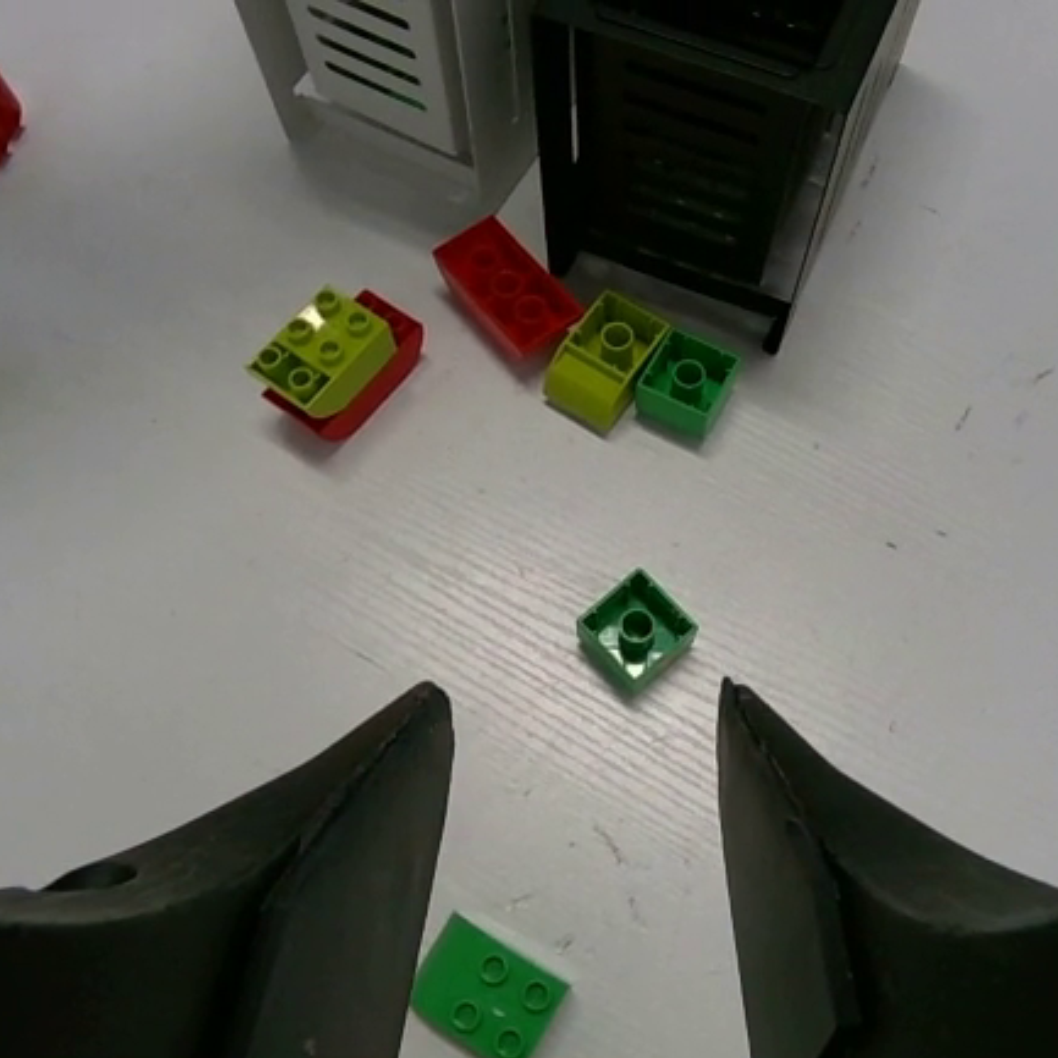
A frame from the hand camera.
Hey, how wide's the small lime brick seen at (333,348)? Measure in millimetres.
46 millimetres.
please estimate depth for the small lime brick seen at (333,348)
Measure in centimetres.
36.4 centimetres.
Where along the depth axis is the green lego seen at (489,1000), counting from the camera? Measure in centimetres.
30.6 centimetres.
